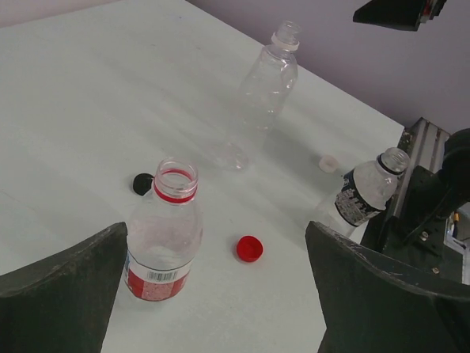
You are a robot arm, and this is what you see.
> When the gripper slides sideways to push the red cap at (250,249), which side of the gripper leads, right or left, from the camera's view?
right
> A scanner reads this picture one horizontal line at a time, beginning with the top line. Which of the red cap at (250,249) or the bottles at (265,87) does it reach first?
the bottles
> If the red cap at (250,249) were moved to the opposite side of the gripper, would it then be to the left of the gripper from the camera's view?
yes
